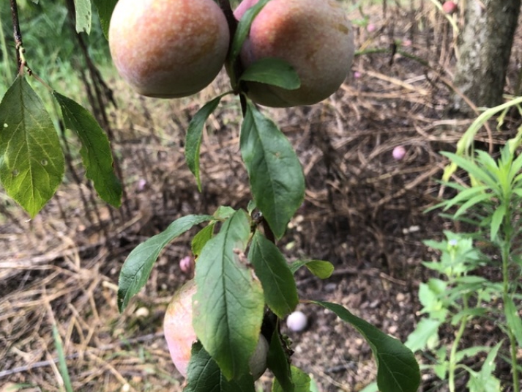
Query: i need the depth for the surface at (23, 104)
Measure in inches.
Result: approximately 15.7 in
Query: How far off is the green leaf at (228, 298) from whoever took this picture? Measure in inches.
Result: approximately 13.4 in
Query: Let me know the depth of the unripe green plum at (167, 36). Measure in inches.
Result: approximately 12.9 in
